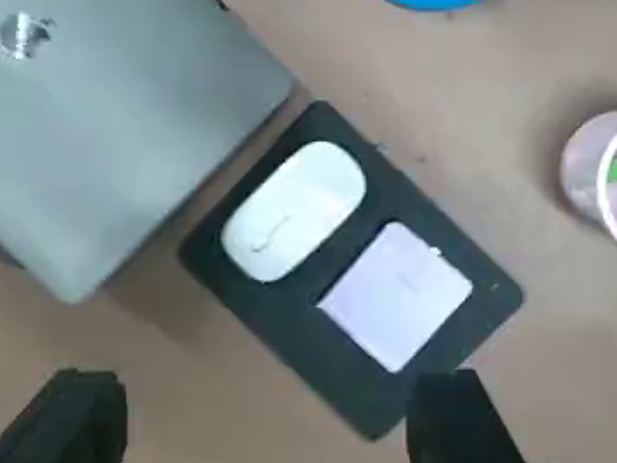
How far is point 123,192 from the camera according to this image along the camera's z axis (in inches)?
17.07

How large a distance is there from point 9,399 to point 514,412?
1.286ft

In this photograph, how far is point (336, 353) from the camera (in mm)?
504

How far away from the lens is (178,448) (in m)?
0.534

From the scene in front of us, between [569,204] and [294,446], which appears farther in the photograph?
[294,446]

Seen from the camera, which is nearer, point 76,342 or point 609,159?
point 609,159

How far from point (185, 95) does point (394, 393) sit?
26.2 cm

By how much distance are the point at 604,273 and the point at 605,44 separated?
159mm

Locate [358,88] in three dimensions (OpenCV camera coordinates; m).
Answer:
(0.036, -0.102, 0.470)

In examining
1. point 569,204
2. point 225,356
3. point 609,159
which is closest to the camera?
point 609,159

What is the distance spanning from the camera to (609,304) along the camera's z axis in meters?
0.474

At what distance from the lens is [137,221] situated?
434 mm

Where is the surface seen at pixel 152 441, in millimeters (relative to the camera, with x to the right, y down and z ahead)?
(-121, 163, 536)

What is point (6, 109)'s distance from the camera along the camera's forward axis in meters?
0.428

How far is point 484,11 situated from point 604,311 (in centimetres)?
22.7

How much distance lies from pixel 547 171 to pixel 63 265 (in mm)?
330

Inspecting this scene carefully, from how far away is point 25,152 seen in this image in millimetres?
428

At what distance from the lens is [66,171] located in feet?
1.411

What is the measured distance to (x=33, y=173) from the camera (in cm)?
42.7

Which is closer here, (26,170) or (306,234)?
(26,170)

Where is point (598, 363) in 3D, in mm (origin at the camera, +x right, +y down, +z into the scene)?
(206, 93, 481)

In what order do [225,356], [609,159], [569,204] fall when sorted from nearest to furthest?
[609,159] → [569,204] → [225,356]

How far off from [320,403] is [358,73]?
0.246 m
